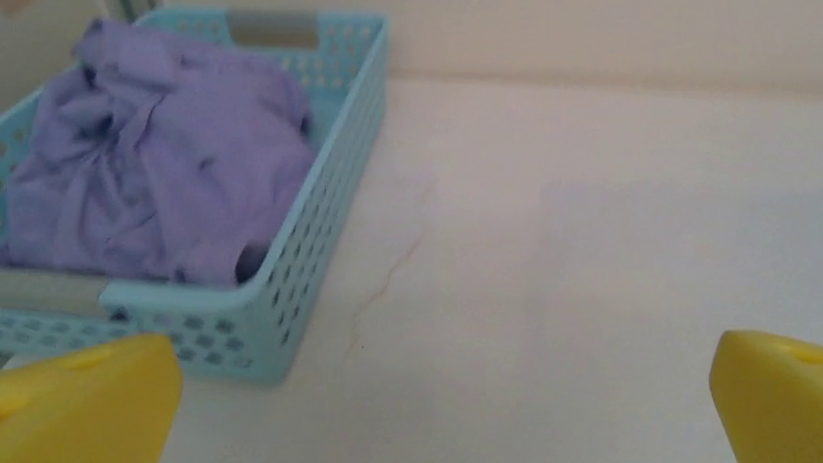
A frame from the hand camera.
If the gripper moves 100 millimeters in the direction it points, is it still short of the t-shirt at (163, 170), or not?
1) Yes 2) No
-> 1
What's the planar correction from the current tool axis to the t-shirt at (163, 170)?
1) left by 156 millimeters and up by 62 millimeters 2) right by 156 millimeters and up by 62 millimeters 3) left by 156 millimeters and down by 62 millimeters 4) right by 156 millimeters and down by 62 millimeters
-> 3
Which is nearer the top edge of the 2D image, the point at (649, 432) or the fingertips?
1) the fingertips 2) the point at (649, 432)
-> 1
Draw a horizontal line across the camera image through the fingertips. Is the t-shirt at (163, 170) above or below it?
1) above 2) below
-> 1
